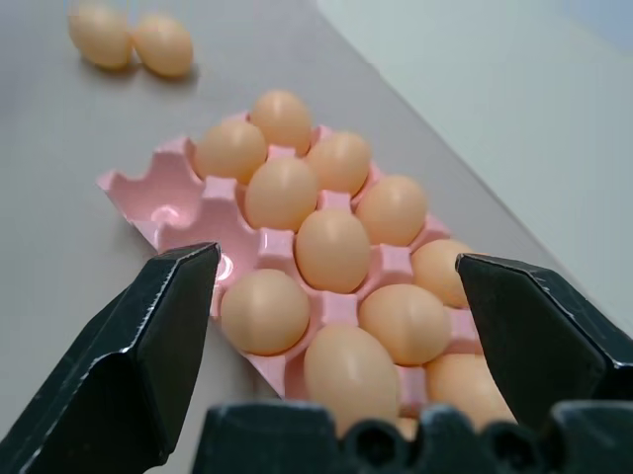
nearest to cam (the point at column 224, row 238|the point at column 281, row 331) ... point at column 281, row 331
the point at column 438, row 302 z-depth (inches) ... 7.2
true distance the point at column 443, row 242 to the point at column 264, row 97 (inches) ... 5.7
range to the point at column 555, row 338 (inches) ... 2.6
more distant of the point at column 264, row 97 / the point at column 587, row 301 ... point at column 264, row 97
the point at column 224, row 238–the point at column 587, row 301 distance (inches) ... 6.9
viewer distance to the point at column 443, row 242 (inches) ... 8.4
